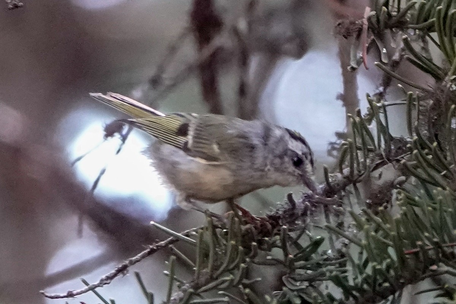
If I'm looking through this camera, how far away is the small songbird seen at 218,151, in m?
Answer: 0.241 meters.
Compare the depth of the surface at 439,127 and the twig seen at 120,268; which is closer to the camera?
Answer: The surface at 439,127.
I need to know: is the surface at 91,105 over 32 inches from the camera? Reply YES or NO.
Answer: NO.
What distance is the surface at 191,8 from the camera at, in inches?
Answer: 13.0 inches.
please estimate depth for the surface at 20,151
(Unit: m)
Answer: 0.319 meters.
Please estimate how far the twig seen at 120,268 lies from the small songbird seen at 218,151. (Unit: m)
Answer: 0.063 meters.
